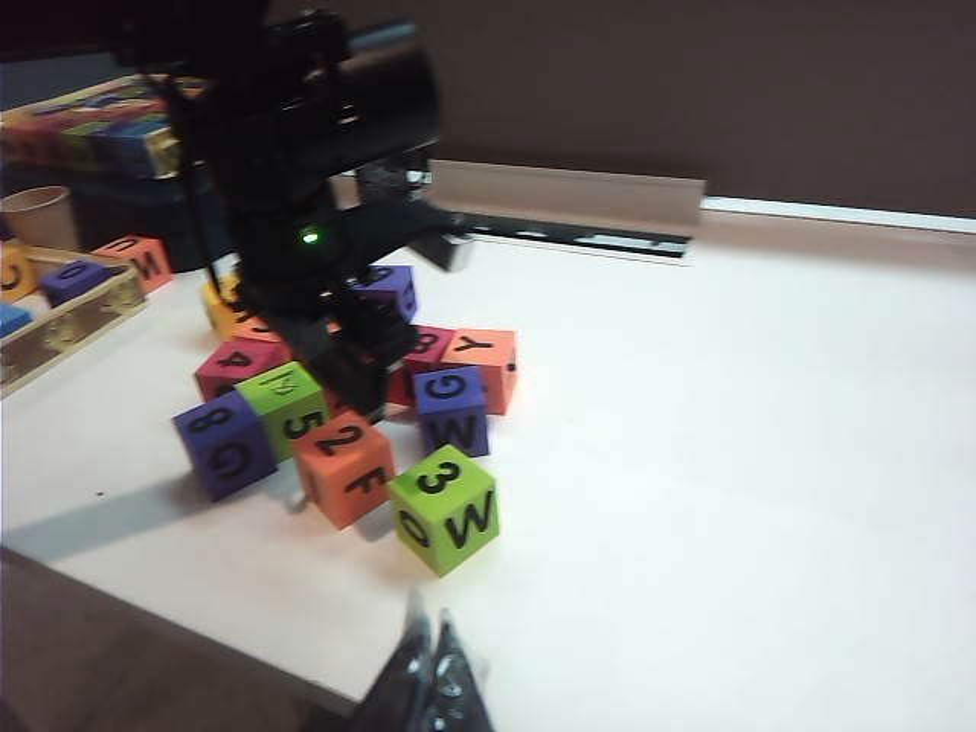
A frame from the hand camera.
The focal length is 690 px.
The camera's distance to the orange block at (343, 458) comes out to 46 cm.
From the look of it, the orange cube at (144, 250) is 78 cm from the camera.
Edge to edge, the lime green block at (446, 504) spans 7 cm.
